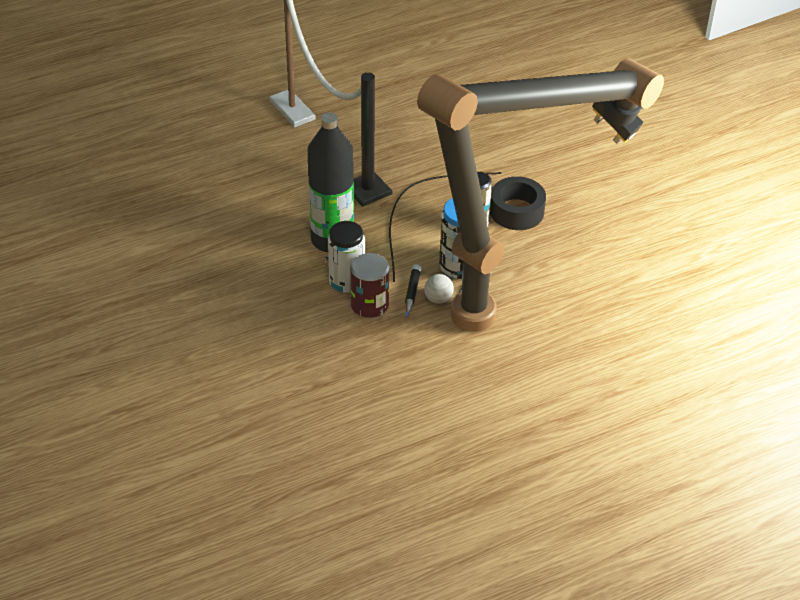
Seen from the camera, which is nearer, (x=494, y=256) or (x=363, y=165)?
(x=494, y=256)

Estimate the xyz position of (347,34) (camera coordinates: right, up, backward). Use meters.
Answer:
(-0.124, 0.626, -3.447)

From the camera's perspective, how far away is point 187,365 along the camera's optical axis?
272.0cm

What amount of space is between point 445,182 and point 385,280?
414 millimetres

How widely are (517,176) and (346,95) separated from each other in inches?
15.46

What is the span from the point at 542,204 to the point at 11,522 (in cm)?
121.4

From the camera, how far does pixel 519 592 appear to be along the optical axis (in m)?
2.39

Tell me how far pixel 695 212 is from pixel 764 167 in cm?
22.3

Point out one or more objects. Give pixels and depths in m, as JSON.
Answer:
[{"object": "marker", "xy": [412, 287], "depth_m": 2.844}, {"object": "can", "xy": [369, 285], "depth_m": 2.742}]

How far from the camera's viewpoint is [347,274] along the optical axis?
2813 millimetres

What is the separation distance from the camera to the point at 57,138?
10.394 feet

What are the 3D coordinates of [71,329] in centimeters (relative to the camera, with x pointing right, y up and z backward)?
(-62.5, -5.6, -277.9)

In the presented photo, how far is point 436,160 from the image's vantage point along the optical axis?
3.14 m

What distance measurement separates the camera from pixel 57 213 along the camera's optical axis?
300.3cm

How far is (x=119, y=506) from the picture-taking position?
249.6 cm

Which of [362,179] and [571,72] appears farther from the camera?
[571,72]

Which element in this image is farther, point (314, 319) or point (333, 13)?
point (333, 13)

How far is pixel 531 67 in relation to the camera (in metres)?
3.37
